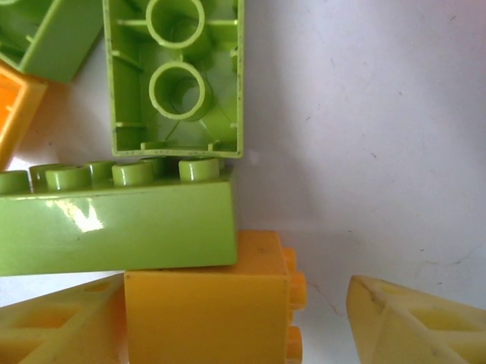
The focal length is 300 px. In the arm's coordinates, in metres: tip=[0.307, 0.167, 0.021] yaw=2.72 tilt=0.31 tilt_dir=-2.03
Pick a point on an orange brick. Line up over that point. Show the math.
Orange brick: at (205, 303)
Spot straight below the gripper: (245, 288)
Gap right in the picture ≈ -0.010 m
Gap up in the picture ≈ 0.010 m (measured parallel to the ground, though from here the point appears below the landing spot)
Picture right, in the arm's axes = (cos(yaw), sin(yaw)) = (cos(2.72), sin(2.72)) = (-0.912, 0.409)
Picture up, in the arm's axes = (-sin(yaw), cos(yaw)) = (-0.409, -0.912)
Move = gap right * picture right + gap up * picture up = -0.010 * (-0.912, 0.409) + 0.010 * (-0.409, -0.912) = (0.005, -0.013) m
Goal = tip + move = (0.307, 0.167) + (0.005, -0.013) = (0.312, 0.154) m
Distance to move = sqrt(0.005^2 + (-0.013)^2) = 0.014 m
Lined up already (within 0.02 m)? 0.014 < 0.02, so yes
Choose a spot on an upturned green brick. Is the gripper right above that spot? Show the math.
Upturned green brick: at (175, 76)
Spot straight below the gripper: (245, 288)
Gap right in the picture ≈ -0.020 m
Gap up in the picture ≈ 0.063 m
Picture right, in the arm's axes = (cos(yaw), sin(yaw)) = (cos(2.72), sin(2.72)) = (-0.912, 0.409)
Picture up, in the arm's axes = (-sin(yaw), cos(yaw)) = (-0.409, -0.912)
Move = gap right * picture right + gap up * picture up = -0.020 * (-0.912, 0.409) + 0.063 * (-0.409, -0.912) = (-0.008, -0.066) m
Goal = tip + move = (0.307, 0.167) + (-0.008, -0.066) = (0.299, 0.101) m
Distance to move = sqrt((-0.008)^2 + (-0.066)^2) = 0.066 m
Lined up (within 0.02 m)? 0.066 >= 0.02, so no
